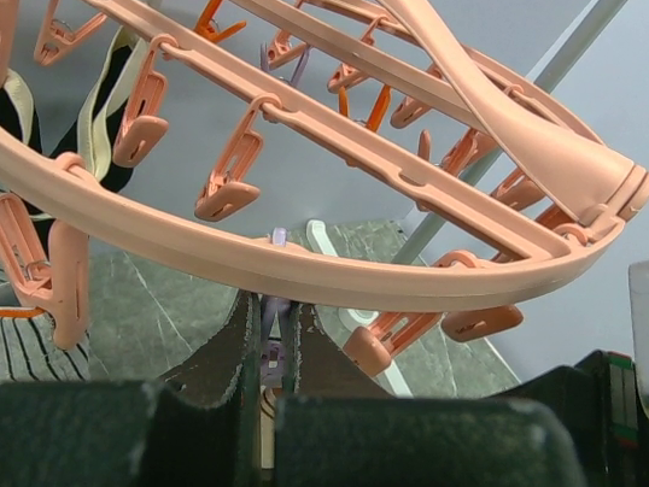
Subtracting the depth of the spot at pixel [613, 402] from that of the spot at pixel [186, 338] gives 0.422 meters.
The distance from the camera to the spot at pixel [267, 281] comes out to 0.115 meters.
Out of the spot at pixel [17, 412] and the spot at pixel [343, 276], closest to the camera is the spot at pixel [17, 412].
